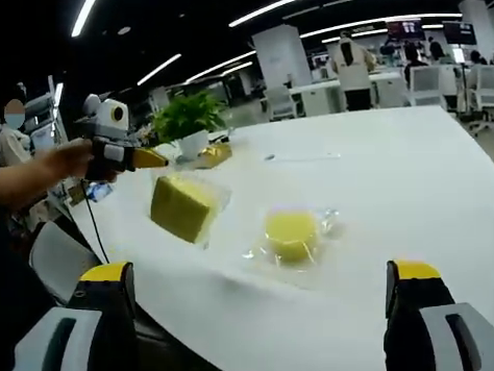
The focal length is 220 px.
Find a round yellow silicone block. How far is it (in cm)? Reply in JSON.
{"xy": [291, 229], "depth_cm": 32.0}
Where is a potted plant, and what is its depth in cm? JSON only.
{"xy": [187, 122], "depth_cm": 93.3}
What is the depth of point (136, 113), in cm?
504.2
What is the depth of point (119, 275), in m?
0.082
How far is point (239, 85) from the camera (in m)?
5.724
